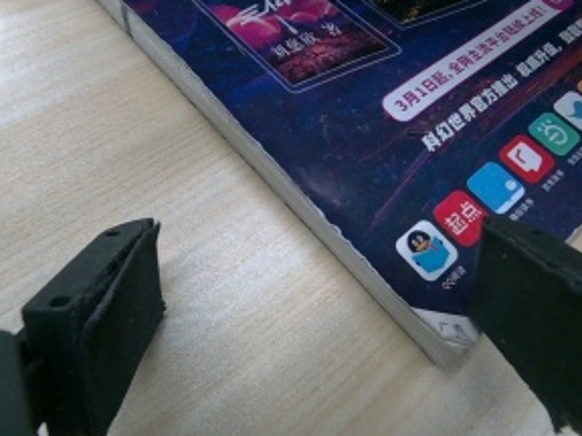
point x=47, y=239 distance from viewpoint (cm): 10.8
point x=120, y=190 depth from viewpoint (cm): 11.7
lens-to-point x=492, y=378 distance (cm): 10.7
